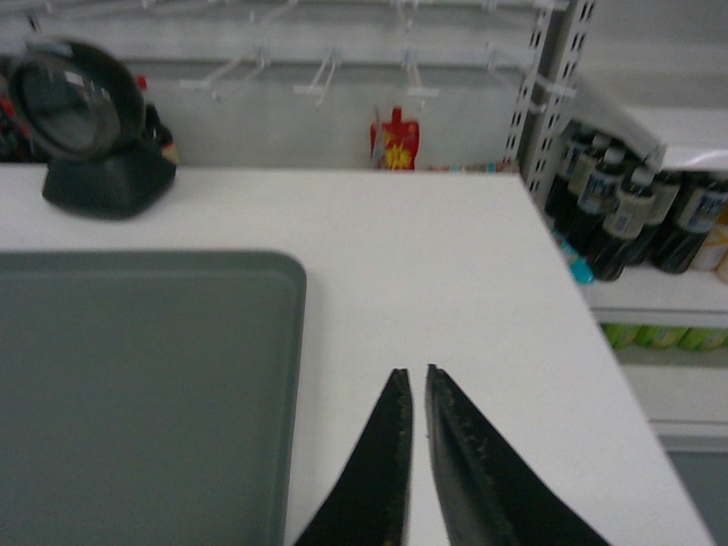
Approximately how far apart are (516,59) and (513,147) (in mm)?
183

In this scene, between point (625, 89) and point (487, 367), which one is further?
point (625, 89)

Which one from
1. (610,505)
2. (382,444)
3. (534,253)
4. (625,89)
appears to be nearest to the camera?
(382,444)

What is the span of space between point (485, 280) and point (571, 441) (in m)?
0.140

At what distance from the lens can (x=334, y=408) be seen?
0.864ft

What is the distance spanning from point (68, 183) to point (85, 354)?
186 mm

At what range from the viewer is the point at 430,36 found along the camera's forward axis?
0.795m

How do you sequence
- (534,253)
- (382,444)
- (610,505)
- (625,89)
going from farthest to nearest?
1. (625,89)
2. (534,253)
3. (610,505)
4. (382,444)

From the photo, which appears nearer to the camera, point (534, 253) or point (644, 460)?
point (644, 460)

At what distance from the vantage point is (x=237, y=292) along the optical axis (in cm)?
33.1

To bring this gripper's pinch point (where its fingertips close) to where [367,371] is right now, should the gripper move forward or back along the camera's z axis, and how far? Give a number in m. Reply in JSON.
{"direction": "forward", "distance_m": 0.185}

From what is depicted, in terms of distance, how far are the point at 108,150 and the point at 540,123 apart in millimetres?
818

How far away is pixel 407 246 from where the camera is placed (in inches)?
15.33

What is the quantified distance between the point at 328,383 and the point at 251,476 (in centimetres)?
6.9

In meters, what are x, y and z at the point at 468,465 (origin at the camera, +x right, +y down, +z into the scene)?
(0.015, 0.030, 0.072)

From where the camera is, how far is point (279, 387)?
10.65 inches

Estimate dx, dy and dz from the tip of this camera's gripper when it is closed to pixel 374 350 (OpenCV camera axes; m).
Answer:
(-0.007, 0.024, 0.197)

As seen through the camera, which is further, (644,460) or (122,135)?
(122,135)

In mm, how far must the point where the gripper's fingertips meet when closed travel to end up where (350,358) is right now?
195

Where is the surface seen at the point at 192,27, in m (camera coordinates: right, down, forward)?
(-0.304, -0.429, 0.769)

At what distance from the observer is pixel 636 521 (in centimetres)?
22.8

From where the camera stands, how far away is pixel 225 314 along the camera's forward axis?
31.4 cm

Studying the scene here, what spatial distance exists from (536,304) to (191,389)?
247mm

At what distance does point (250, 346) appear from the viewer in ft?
0.962

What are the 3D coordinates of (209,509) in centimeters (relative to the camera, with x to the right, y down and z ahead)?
(-7.8, 11.1, 21.7)

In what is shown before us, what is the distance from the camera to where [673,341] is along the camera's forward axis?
1036 millimetres

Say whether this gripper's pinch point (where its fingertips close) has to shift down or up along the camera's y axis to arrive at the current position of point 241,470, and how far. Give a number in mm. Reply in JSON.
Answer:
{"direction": "down", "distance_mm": 75}
